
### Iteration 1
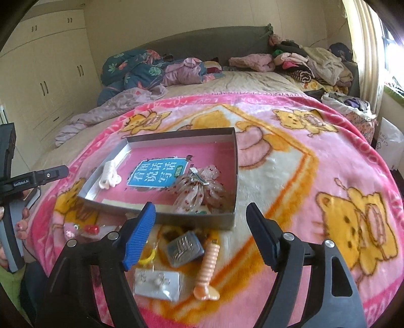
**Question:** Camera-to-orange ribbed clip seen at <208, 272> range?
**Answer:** 14.9cm

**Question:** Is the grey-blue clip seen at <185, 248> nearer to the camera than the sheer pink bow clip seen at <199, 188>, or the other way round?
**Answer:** The grey-blue clip

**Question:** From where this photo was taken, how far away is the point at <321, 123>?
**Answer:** 36.7cm

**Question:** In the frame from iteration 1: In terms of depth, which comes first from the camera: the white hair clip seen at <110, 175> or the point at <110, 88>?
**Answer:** The white hair clip seen at <110, 175>


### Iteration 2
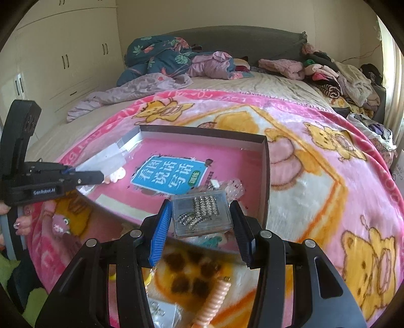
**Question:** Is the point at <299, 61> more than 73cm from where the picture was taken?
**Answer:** Yes

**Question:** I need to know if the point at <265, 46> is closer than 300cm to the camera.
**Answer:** Yes

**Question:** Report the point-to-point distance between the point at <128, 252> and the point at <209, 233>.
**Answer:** 5.7cm

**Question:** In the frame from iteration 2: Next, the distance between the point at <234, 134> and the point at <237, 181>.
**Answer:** 12.1cm

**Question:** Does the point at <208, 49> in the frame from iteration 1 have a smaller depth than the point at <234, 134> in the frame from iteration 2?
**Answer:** No

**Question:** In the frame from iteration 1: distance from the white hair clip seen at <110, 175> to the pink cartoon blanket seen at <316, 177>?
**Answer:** 39.9cm

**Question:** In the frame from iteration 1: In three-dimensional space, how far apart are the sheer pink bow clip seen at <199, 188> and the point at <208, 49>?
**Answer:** 195.2cm

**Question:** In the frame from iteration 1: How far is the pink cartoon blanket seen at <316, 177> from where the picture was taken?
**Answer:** 22.9cm

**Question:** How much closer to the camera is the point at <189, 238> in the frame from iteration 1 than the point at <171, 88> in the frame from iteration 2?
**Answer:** 65.5cm

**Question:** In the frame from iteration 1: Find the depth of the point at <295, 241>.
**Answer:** 6.3cm

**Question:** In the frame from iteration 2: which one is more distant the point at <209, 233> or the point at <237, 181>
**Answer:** The point at <237, 181>

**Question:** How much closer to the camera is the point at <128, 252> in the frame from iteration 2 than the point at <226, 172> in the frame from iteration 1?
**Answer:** 22.1cm

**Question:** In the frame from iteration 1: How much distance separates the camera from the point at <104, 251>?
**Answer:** 5.8cm

